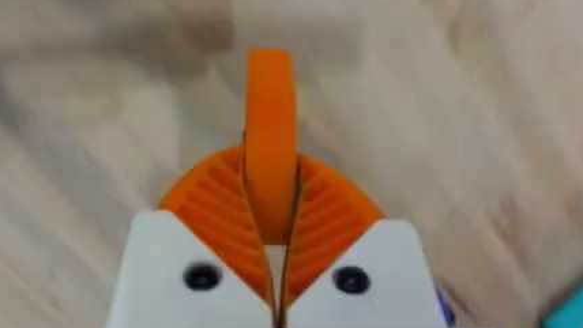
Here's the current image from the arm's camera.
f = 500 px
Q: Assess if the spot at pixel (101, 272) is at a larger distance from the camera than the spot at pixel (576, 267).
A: No.
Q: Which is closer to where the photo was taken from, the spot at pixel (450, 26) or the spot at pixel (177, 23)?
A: The spot at pixel (177, 23).
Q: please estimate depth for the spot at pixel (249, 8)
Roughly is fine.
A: 31cm.
